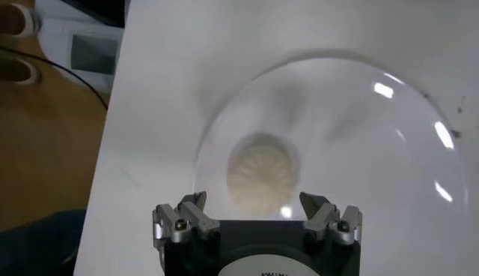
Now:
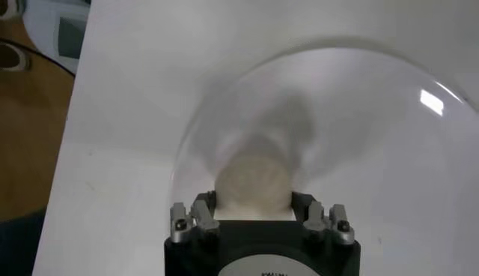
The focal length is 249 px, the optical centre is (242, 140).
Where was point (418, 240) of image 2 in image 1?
[395, 209]
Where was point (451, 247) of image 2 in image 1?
[421, 213]
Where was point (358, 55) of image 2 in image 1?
[341, 63]
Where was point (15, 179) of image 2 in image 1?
[25, 188]
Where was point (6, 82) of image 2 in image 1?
[17, 95]
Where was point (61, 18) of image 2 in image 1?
[74, 35]
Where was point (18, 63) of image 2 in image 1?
[29, 76]
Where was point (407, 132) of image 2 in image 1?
[382, 122]
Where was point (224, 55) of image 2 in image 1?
[234, 65]
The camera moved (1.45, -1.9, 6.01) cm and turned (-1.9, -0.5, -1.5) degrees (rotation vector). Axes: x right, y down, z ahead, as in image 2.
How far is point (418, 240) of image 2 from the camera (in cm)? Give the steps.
In image 1: (395, 209)
Lens distortion: small
Without the rotation = (395, 209) rotated by (1.9, 0.5, 1.5) degrees = (395, 205)
Disparity in y = 205 - 240 = -35 px
Pixels from centre = 205 - 140 = 65 px
Depth = (focal length * move down - pixels from centre * move ahead) / disparity = (249 * (-1.9) - 65 * 6.01) / (-35) = (-473.1 - 390.65) / (-35) = -863.75 / (-35) = 24.7 cm
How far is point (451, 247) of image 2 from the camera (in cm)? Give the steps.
In image 1: (421, 213)
Lens distortion: small
Without the rotation = (421, 213) rotated by (1.9, 0.5, 1.5) degrees = (421, 209)
Disparity in y = 209 - 247 = -38 px
Pixels from centre = 209 - 140 = 69 px
Depth = (focal length * move down - pixels from centre * move ahead) / disparity = (249 * (-1.9) - 69 * 6.01) / (-38) = (-473.1 - 414.69) / (-38) = -887.79 / (-38) = 23.4 cm
